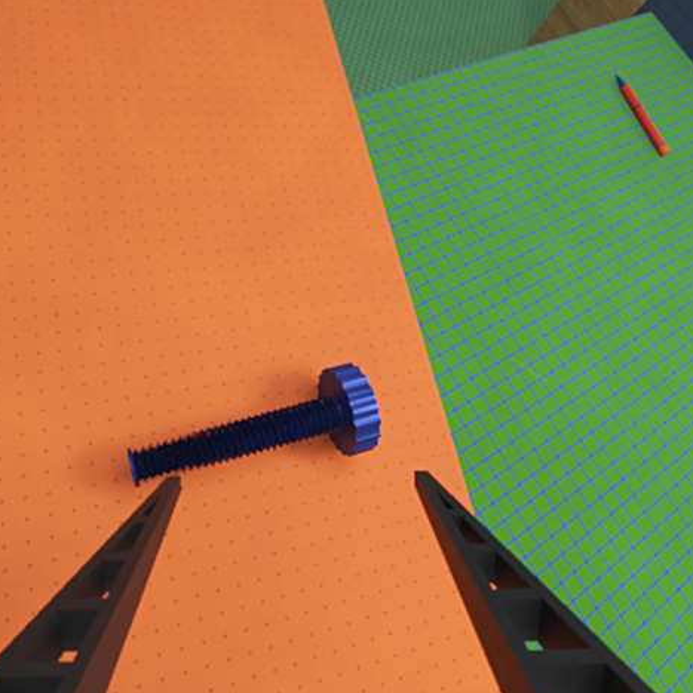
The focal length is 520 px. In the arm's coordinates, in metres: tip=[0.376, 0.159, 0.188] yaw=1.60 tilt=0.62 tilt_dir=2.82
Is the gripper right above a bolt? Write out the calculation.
Bolt: pixel (264, 431)
Spot straight below the gripper: (246, 500)
Offset right in the image ≈ 0.004 m
Offset up in the image ≈ 0.030 m
Image right, in the arm's axes = (cos(yaw), sin(yaw)) = (cos(1.60), sin(1.60)) = (-0.029, 1.000)
Image up, in the arm's axes = (-sin(yaw), cos(yaw)) = (-1.000, -0.029)
Move = offset right × image right + offset up × image up = 0.004 × (-0.029, 1.000) + 0.030 × (-1.000, -0.029) = (-0.030, 0.003) m
Goal = tip + move = (0.376, 0.159) + (-0.030, 0.003) = (0.346, 0.162) m
Length of the move = √((-0.030)² + 0.003²) = 0.030 m
Lined up (within 0.02 m)? 0.030 ≥ 0.02, so no
